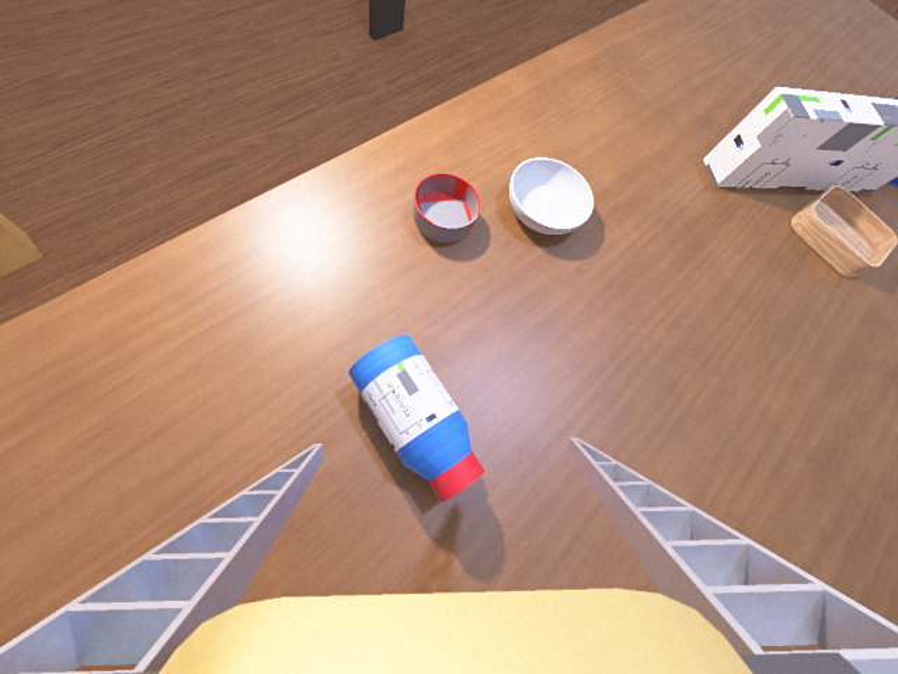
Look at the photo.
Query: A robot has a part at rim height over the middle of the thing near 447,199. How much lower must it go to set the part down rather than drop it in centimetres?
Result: 2 centimetres
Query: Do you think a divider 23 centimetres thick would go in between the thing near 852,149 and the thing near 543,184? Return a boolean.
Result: false
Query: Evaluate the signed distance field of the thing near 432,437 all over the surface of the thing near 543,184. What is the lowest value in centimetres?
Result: 14 centimetres
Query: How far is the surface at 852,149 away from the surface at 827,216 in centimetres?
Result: 7 centimetres
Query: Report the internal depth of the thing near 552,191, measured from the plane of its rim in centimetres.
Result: 2 centimetres
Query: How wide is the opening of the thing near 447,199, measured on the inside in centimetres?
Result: 5 centimetres
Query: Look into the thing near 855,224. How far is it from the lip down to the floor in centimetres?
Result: 2 centimetres
